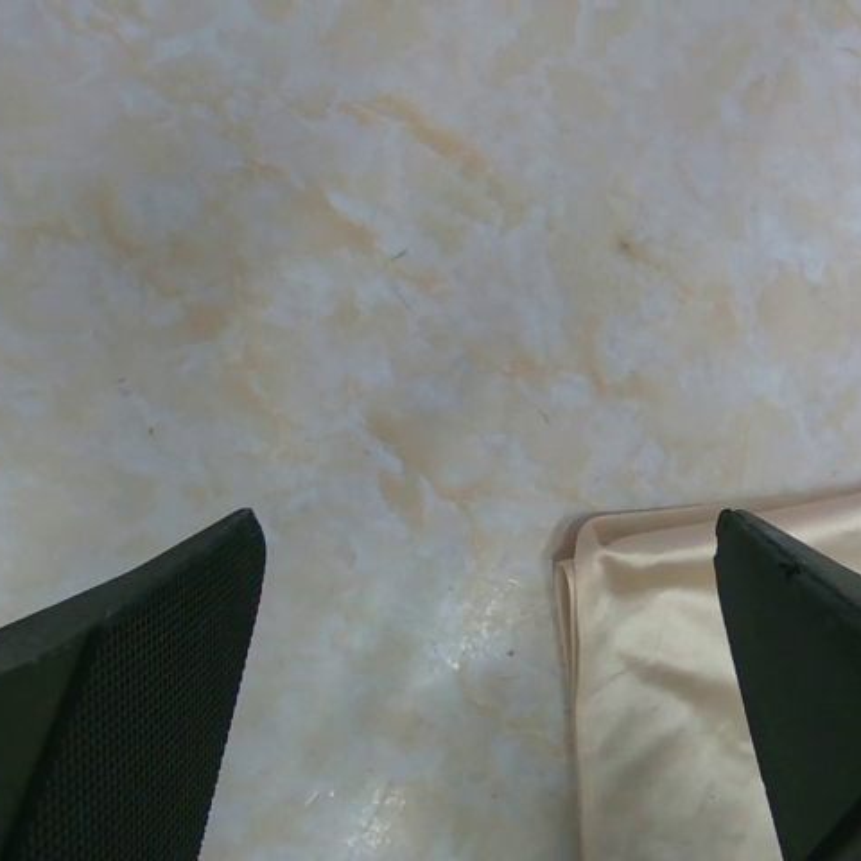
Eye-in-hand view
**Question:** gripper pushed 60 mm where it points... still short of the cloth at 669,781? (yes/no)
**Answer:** no

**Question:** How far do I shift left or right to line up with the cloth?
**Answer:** 83 mm to the right

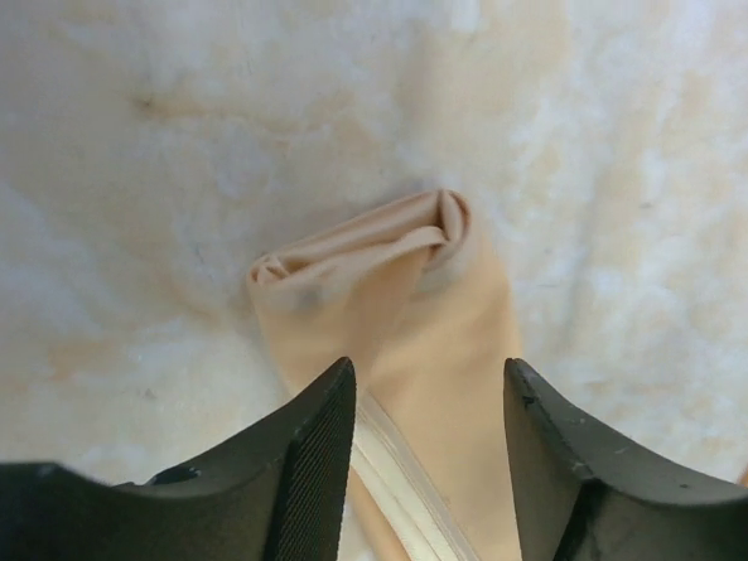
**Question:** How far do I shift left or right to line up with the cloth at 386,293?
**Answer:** 13 mm to the left

